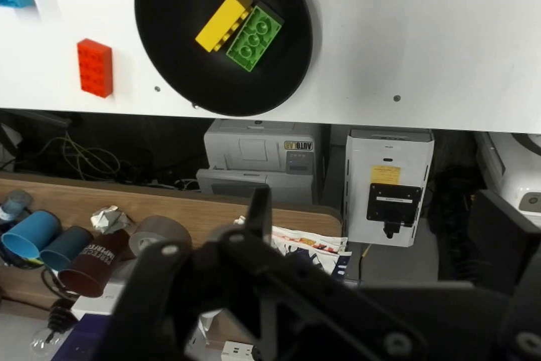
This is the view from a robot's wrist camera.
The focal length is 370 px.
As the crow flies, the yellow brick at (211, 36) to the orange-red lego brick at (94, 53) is 15.9 centimeters.
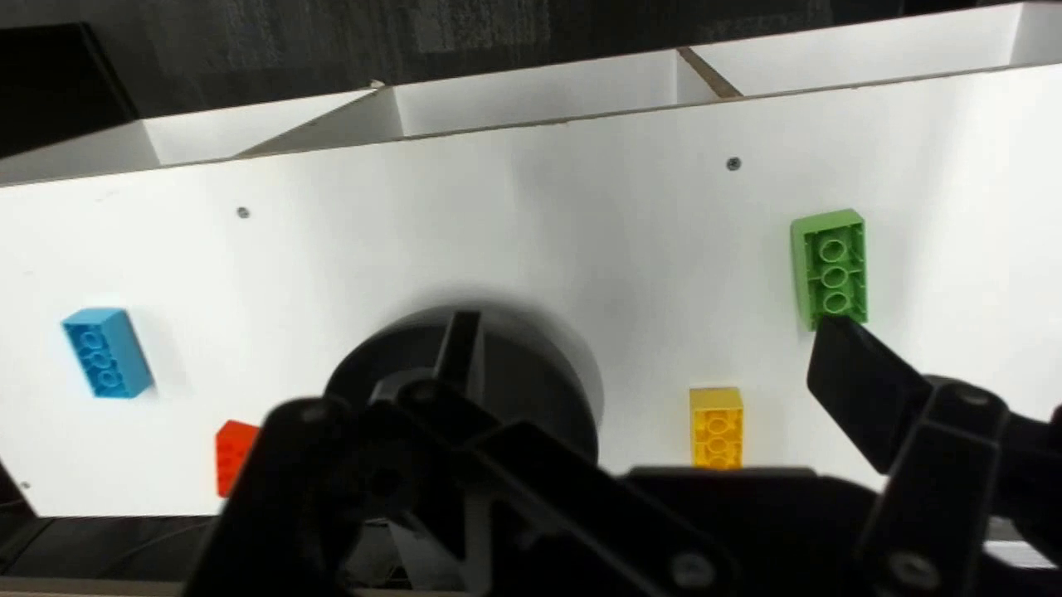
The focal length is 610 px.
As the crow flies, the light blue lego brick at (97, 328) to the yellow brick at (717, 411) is 42.7 centimeters.
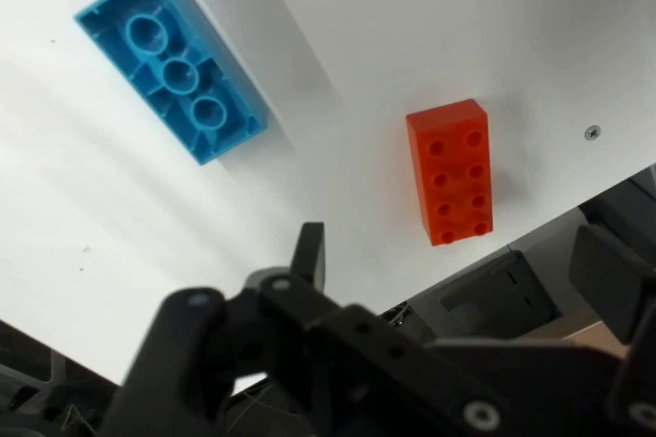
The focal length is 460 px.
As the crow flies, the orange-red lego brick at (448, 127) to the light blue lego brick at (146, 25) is 12.1 centimeters.
